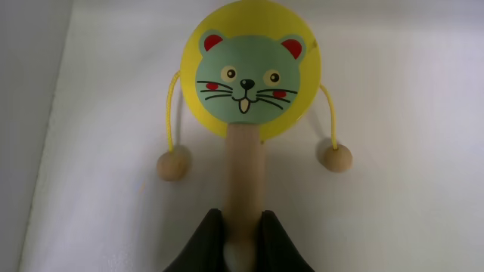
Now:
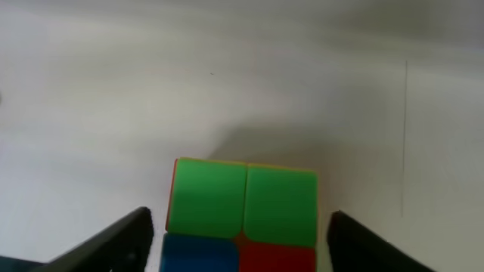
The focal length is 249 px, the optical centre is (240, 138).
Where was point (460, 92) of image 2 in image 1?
out of view
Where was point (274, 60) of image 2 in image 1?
out of view
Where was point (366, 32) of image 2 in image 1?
out of view
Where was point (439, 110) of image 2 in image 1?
out of view
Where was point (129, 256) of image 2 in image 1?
on the gripper
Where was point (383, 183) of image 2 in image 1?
out of view
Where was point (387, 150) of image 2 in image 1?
out of view
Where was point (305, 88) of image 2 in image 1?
out of view
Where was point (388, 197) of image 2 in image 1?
out of view
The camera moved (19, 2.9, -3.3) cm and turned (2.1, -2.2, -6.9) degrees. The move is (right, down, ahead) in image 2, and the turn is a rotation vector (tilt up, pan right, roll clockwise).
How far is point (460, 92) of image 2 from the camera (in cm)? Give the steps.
In image 1: out of view, so can't triangulate
Depth by eye: about 16.3 cm
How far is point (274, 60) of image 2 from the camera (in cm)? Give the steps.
In image 1: out of view, so can't triangulate
Depth by eye: about 16.3 cm
